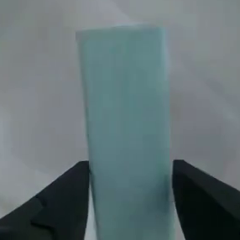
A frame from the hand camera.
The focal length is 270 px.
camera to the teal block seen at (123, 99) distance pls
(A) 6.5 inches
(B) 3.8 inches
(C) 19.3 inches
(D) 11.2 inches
(B) 3.8 inches
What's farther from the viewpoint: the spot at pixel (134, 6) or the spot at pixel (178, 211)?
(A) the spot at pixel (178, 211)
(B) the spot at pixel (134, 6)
(B) the spot at pixel (134, 6)
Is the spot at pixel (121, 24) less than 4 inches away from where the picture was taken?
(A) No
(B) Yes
(A) No
